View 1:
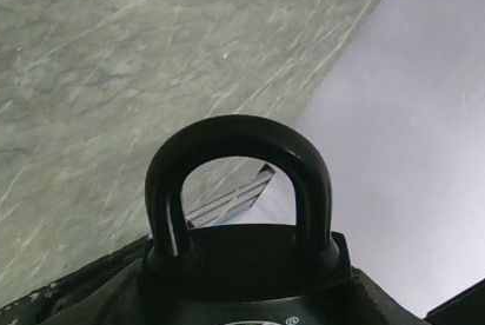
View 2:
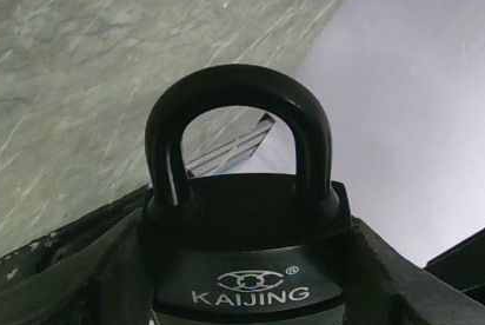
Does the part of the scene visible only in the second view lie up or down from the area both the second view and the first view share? down
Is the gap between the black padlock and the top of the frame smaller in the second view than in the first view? yes
